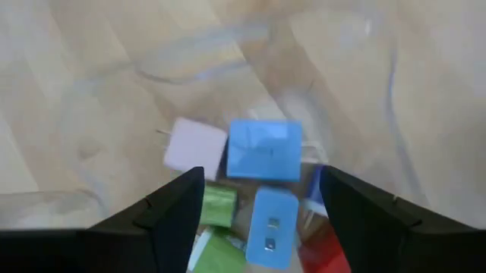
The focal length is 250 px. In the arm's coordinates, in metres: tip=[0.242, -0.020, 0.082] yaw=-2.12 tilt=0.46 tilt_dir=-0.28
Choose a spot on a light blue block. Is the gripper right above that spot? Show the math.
Light blue block: pixel (276, 208)
Going straight down, the gripper lands at: (269, 169)
Gap right in the image: about 0.005 m
Gap up in the image: about -0.022 m
Image right, in the arm's axes = (cos(yaw), sin(yaw)) = (cos(-2.12), sin(-2.12)) = (-0.522, -0.853)
Image up, in the arm's axes = (-sin(yaw), cos(yaw)) = (0.853, -0.522)
Move = gap right * image right + gap up * image up = 0.005 * (-0.522, -0.853) + (-0.022) * (0.853, -0.522) = (-0.021, 0.007) m
Goal = tip + move = (0.242, -0.020) + (-0.021, 0.007) = (0.221, -0.013) m
Distance to move = sqrt((-0.021)^2 + 0.007^2) = 0.022 m
Lined up (within 0.02 m)? 0.022 >= 0.02, so no
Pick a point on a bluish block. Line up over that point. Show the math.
Bluish block: pixel (266, 140)
Going straight down, the gripper lands at: (269, 169)
Gap right in the image: about -0.002 m
Gap up in the image: about 0.020 m
Image right, in the arm's axes = (cos(yaw), sin(yaw)) = (cos(-2.12), sin(-2.12)) = (-0.522, -0.853)
Image up, in the arm's axes = (-sin(yaw), cos(yaw)) = (0.853, -0.522)
Move = gap right * image right + gap up * image up = -0.002 * (-0.522, -0.853) + 0.020 * (0.853, -0.522) = (0.018, -0.009) m
Goal = tip + move = (0.242, -0.020) + (0.018, -0.009) = (0.260, -0.029) m
Distance to move = sqrt(0.018^2 + (-0.009)^2) = 0.02012 m
Lined up already (within 0.02 m)? 0.02012 >= 0.02, so no
